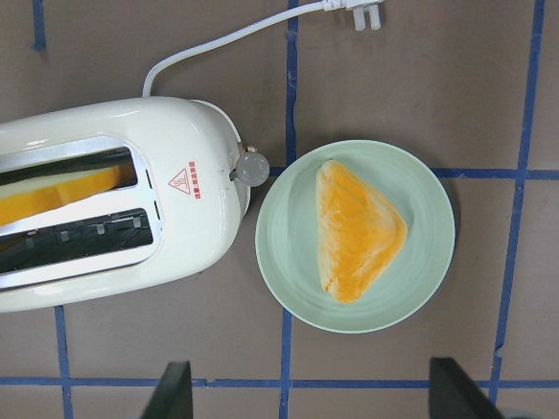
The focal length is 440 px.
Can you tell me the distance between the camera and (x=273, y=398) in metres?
0.500

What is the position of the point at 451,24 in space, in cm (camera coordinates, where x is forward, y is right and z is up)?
(42.7, 16.5, 17.9)

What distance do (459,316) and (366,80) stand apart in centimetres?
27.3

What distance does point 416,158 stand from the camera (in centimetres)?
42.8

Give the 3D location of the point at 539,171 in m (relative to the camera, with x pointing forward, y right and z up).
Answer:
(0.455, 0.267, 0.039)

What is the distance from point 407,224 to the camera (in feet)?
1.506

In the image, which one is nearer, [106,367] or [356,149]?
[356,149]

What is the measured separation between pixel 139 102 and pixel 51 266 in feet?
0.427

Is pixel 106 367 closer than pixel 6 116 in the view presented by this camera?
No

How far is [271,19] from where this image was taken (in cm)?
42.1

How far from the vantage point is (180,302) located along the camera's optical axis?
0.476m

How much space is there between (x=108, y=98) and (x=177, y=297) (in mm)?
216

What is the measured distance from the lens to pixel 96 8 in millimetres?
418

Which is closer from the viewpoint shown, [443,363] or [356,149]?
[443,363]

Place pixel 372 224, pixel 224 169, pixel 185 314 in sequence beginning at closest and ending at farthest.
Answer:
pixel 224 169
pixel 372 224
pixel 185 314

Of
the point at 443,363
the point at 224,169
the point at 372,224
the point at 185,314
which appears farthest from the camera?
the point at 185,314

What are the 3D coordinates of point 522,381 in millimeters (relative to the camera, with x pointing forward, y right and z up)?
(500, 275, -195)

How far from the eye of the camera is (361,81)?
17.15 inches

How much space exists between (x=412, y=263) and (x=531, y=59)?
0.232 metres

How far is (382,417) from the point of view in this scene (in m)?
0.506

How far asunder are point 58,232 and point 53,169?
6.1cm

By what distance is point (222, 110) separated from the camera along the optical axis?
0.439 meters

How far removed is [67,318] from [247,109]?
296 mm
